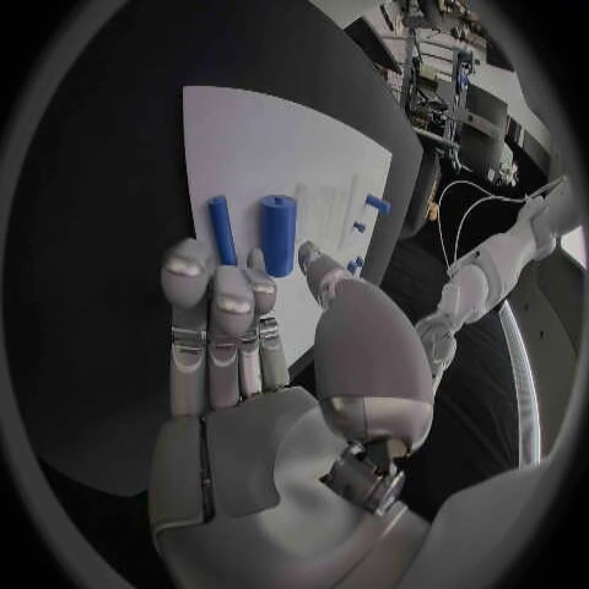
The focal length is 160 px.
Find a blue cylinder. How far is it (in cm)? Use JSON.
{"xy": [279, 214], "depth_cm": 13.2}
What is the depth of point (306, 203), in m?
0.185
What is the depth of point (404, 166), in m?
0.356
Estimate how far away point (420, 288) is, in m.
1.397
